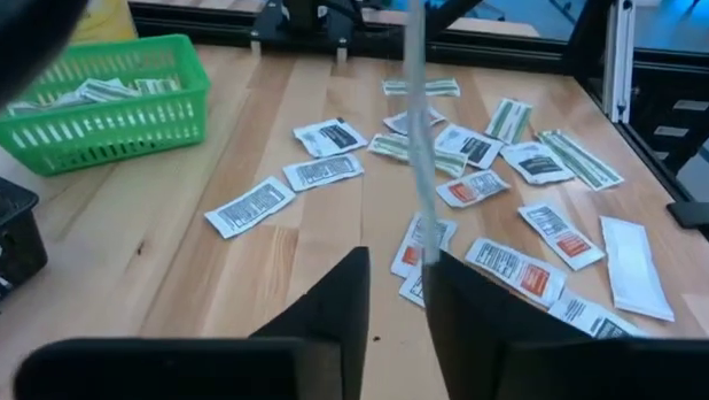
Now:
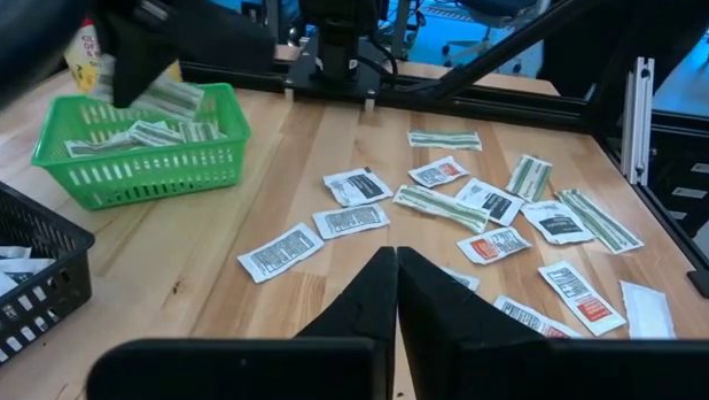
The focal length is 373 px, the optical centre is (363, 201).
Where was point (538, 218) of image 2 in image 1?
[518, 160]
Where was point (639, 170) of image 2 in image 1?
[621, 108]
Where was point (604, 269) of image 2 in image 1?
[584, 206]
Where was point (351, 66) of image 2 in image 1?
[320, 13]
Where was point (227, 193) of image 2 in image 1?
[192, 151]
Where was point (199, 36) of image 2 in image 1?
moved
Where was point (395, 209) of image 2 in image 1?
[369, 158]
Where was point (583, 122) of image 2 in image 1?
[564, 63]
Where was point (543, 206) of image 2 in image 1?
[522, 147]
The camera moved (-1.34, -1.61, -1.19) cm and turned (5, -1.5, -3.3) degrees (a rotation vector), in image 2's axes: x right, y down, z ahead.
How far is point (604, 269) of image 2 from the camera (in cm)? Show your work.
Match in image 1: (584, 206)
Lens distortion: small
Corrected for the turn = (584, 206) rotated by (-5, 1.5, 3.3) degrees = (597, 252)
Shift in y = 252 - 269 = -17 px
Pixels from centre = 252 - 201 = 51 px
Depth = (focal length · move down - pixels from centre · move ahead) / shift = (373 · (-1.61) - 51 · (-1.19)) / (-17) = (-600.53 - (-60.69)) / (-17) = -539.84 / (-17) = 31.8 cm
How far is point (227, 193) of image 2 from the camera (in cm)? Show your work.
Match in image 1: (192, 151)
Lens distortion: small
Corrected for the turn = (192, 151) rotated by (-5, 1.5, 3.3) degrees = (207, 175)
Shift in x = 207 - 227 = -20 px
Pixels from centre = 207 - 363 = -156 px
Depth = (focal length · move right - pixels from centre · move ahead) / shift = (373 · (-1.34) - (-156) · (-1.19)) / (-20) = (-499.82 - 185.64) / (-20) = -685.46 / (-20) = 34.3 cm
